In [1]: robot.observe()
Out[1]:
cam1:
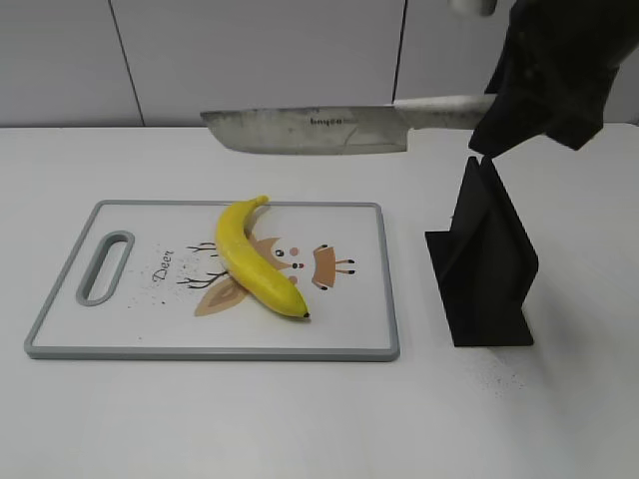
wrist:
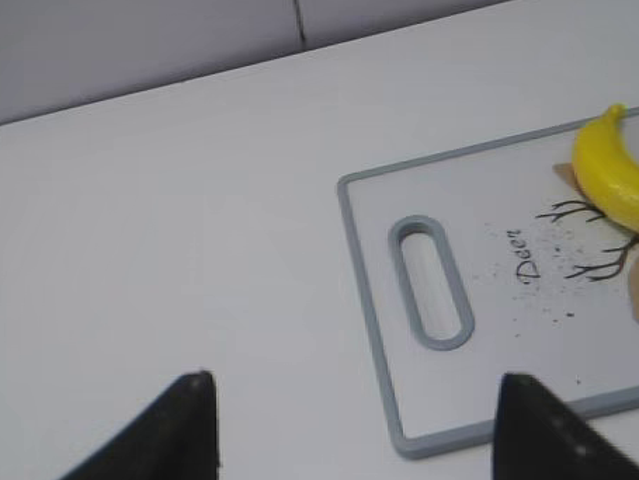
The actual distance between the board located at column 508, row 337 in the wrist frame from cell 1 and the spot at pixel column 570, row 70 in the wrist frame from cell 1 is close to twenty-seven centimetres.
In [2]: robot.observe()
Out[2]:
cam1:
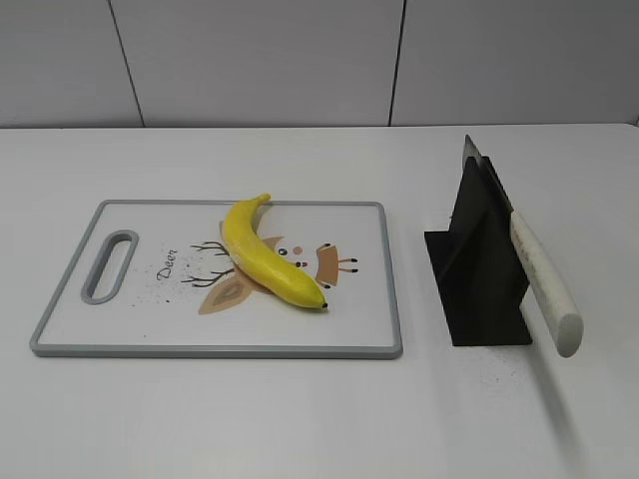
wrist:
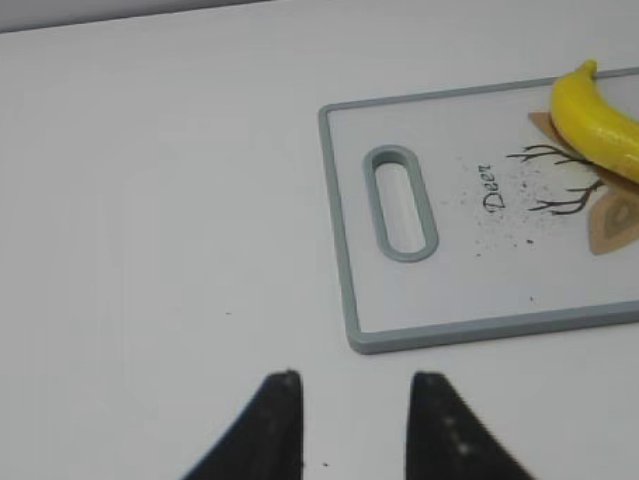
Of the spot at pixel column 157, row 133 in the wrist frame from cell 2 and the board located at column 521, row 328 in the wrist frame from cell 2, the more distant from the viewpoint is the spot at pixel column 157, row 133 in the wrist frame from cell 2.
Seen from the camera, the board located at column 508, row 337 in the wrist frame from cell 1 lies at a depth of forty-three centimetres.
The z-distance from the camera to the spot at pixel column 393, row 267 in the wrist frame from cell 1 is forty-eight centimetres.
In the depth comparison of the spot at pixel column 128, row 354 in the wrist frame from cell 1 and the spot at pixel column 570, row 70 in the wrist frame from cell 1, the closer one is the spot at pixel column 128, row 354 in the wrist frame from cell 1.
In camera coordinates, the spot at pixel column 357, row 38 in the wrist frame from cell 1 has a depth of sixty-seven centimetres.
